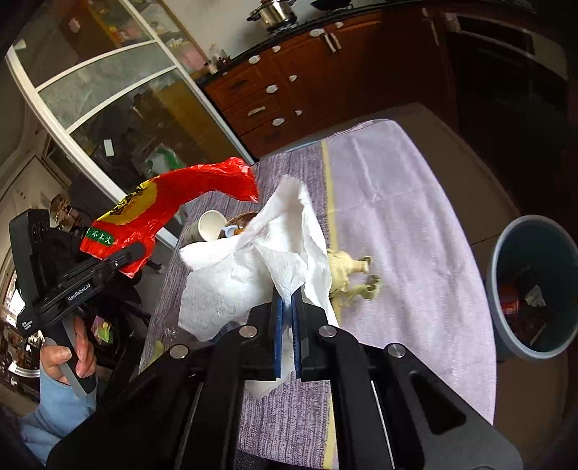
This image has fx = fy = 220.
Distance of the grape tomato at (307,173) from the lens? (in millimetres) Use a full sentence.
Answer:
I can't tell, because I don't see any grape tomato.
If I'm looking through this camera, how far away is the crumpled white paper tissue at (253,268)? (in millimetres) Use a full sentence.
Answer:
The crumpled white paper tissue at (253,268) appears at a camera distance of 127 millimetres.
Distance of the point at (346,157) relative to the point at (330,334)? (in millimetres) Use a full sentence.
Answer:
A straight line from the point at (330,334) to the point at (346,157) would be 398 millimetres long.
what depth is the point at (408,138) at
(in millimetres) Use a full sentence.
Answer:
The point at (408,138) has a depth from the camera of 364 millimetres.
